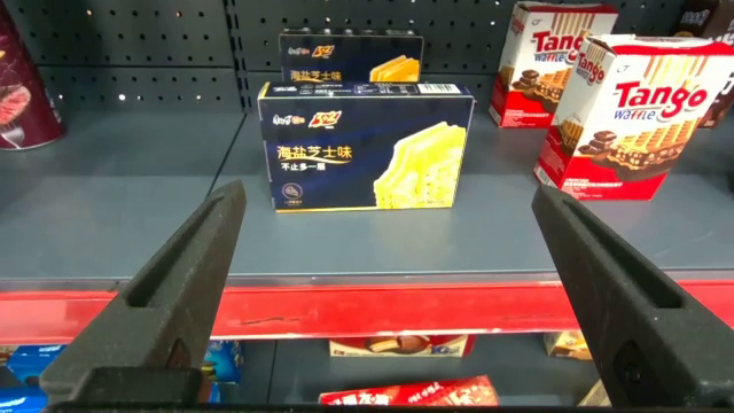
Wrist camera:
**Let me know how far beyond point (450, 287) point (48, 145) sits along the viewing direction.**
13.9cm

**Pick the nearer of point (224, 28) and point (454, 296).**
point (454, 296)

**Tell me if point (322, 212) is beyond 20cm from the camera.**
yes

